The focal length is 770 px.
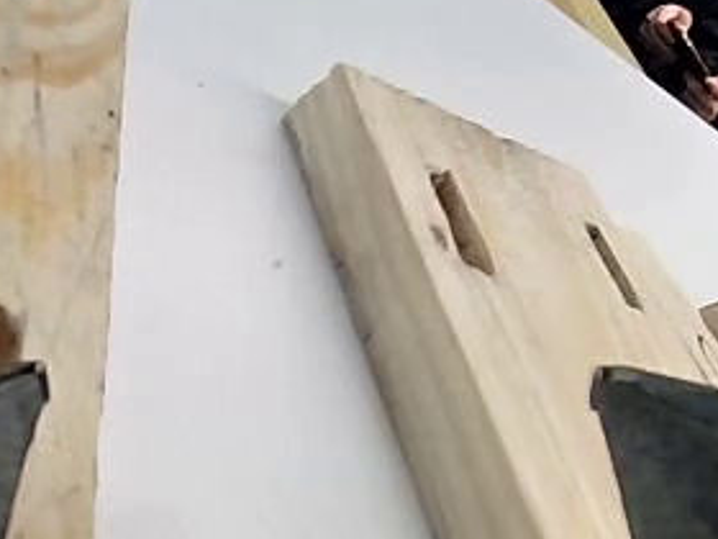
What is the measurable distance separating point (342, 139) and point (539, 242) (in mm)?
73

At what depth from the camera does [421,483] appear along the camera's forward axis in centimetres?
18.8

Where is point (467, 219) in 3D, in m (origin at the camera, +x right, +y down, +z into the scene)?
(0.031, -0.014, 0.229)

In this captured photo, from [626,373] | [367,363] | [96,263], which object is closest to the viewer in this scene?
[626,373]

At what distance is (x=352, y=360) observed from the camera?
203 mm

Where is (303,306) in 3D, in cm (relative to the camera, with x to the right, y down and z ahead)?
(-1.4, 1.0, 20.0)

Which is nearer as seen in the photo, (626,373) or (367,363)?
(626,373)

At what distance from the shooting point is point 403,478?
190mm

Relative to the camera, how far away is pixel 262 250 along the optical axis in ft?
0.663

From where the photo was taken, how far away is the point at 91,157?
148mm

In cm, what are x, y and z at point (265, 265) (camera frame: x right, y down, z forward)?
(-2.4, -0.1, 19.9)

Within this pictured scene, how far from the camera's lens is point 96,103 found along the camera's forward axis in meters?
0.157

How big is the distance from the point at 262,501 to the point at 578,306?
0.421 ft

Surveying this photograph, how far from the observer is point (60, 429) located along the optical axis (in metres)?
0.112

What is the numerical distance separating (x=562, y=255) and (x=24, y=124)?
17.4 centimetres

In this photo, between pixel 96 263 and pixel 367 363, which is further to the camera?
pixel 367 363

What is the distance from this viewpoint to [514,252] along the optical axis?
0.233m

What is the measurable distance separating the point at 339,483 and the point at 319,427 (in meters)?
0.014

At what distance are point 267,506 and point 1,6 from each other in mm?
116

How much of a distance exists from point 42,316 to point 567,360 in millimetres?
145

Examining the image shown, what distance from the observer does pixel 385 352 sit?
7.95 inches

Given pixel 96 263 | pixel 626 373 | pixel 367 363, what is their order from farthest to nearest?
1. pixel 367 363
2. pixel 96 263
3. pixel 626 373
